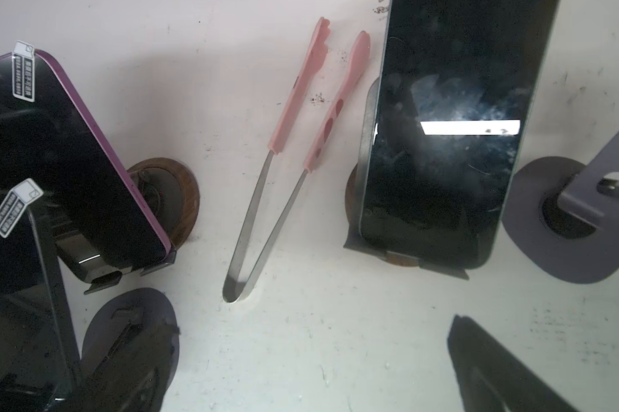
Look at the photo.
Query: camera to the empty grey stand near x=612, y=201 distance pls
Result: The camera is 6.0 in from the empty grey stand near x=612, y=201.
Query: Quick one: in the hand's frame, is the empty grey stand near x=612, y=201 up or down from the tool line, and how far?
Result: Around 0.2 in up, I think.
Query: Is the empty grey stand near x=612, y=201 located on the left relative to the gripper in this image? Yes or no?
Result: no
